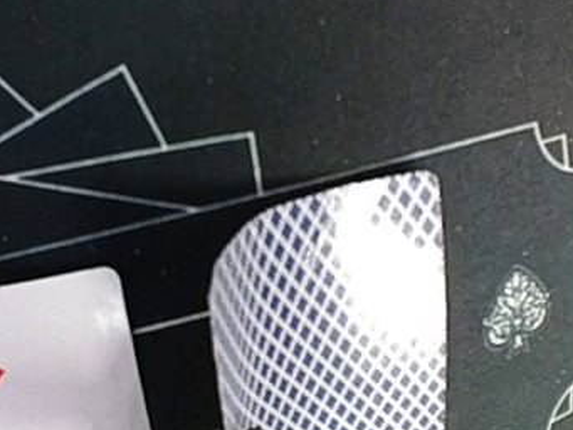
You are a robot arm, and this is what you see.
how far away is point (486, 162) from the camera in this shot
Answer:
11.7 centimetres.
Tell me how far it is between point (449, 133) and point (442, 209).
Answer:
1.6 centimetres.
Depth reading at point (298, 52)?
Answer:
10.2 centimetres.
I want to know how far point (521, 229) is from the camera.
Answer:
12.3 centimetres.
Please tell me the depth of point (436, 52) as seen from the camera.
Answer:
11.0 centimetres.
please estimate depth for point (262, 185)
Answer:
10.5 centimetres.
is the camera less than 5 centimetres away from point (442, 209)
Answer yes or no.
Answer:
No.
